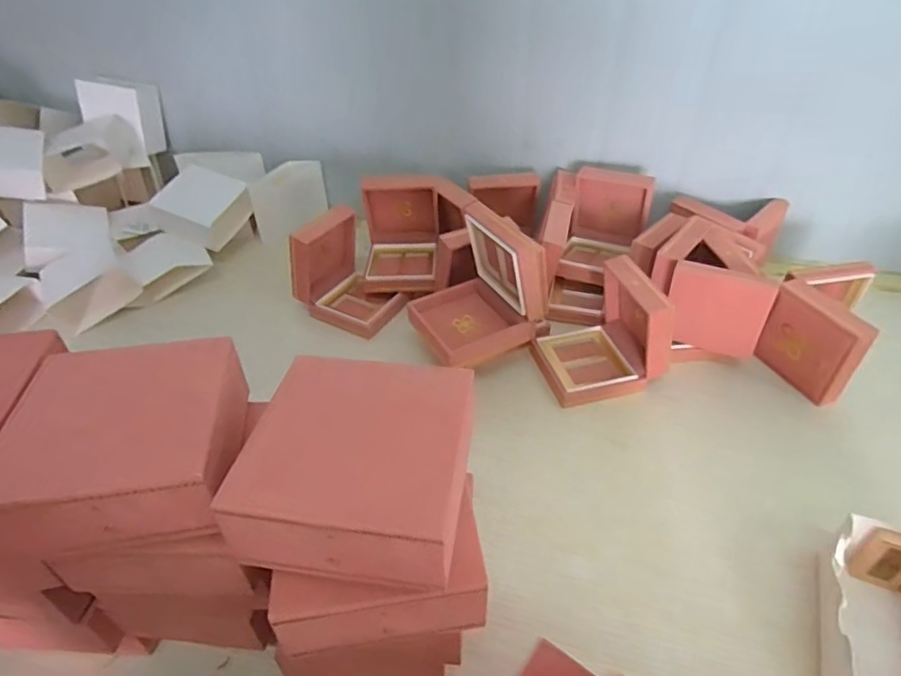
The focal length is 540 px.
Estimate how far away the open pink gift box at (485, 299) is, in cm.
52.2
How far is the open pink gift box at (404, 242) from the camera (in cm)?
66.1
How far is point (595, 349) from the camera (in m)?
0.496
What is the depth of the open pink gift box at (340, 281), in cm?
63.0
